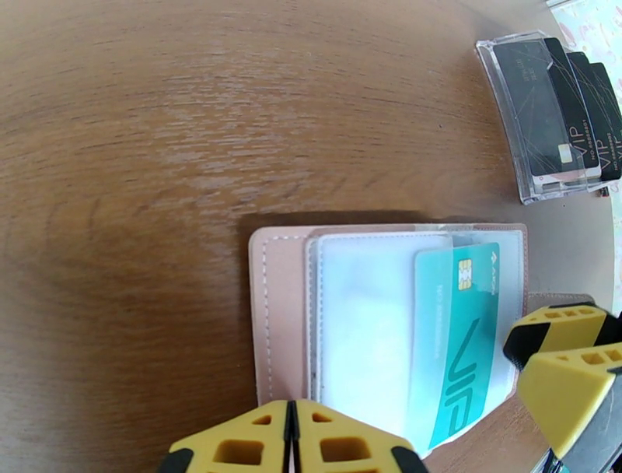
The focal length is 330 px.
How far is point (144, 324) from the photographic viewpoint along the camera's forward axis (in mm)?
76

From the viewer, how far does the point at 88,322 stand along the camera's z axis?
0.069 metres

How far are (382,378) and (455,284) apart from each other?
0.044 meters

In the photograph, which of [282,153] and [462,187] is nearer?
[282,153]

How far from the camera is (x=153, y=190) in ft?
0.253

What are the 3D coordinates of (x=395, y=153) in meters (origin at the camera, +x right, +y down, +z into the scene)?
(0.034, -0.032, 0.110)

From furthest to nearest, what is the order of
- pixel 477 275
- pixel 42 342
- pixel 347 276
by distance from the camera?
pixel 477 275
pixel 347 276
pixel 42 342

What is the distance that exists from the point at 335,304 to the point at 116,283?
61mm

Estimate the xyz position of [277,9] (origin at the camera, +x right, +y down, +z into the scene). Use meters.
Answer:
(-0.007, -0.082, 0.091)

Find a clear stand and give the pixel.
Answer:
(536, 117)

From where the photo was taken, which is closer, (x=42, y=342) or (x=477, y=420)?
(x=42, y=342)

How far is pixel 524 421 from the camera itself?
0.546 ft

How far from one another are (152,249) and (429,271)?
0.088 meters

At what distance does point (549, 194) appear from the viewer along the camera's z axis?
5.55 inches

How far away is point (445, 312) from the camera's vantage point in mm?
109

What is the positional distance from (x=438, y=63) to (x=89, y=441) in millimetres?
199

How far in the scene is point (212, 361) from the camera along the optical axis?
0.083 m

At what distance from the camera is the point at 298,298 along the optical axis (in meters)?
0.090
